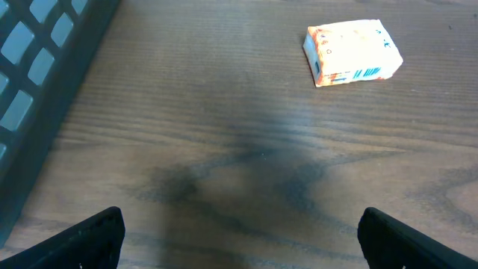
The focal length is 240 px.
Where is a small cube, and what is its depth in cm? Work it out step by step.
Pixel: (351, 49)
Edges: (307, 57), (395, 46)
Span in pixels = sqrt((395 - 307)^2 + (57 - 46)^2) = 89 px
True span ≈ 7.5 cm
Distance = focal length * true span / span in pixels = 240 * 7.5 / 89 = 20.2 cm
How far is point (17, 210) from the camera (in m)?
0.18
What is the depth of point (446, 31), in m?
0.25
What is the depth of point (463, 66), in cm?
23.6
